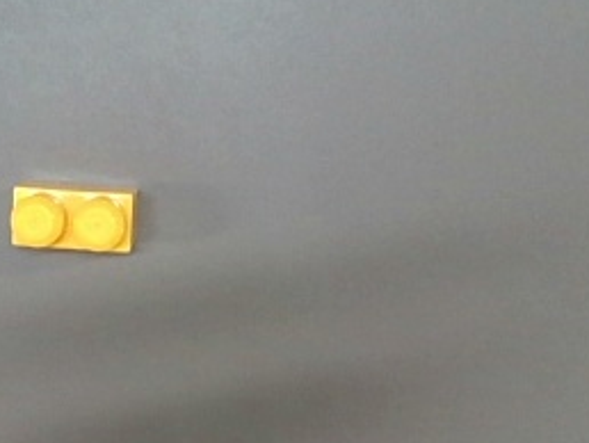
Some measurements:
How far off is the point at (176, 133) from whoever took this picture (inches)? The point at (176, 133) has a depth from the camera of 19.3 in.
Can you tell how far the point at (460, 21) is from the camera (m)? From where the picture was taken, the point at (460, 21) is about 0.503 m away.
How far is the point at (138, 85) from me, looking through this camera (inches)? The z-distance from the camera to the point at (138, 85) is 19.1 in.
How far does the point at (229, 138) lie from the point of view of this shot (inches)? Looking through the camera, the point at (229, 138) is about 19.5 in away.
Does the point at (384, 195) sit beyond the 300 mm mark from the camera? Yes.
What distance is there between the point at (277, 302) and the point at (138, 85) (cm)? The point at (138, 85) lies at a distance from the point at (277, 302) of about 14.3 cm.
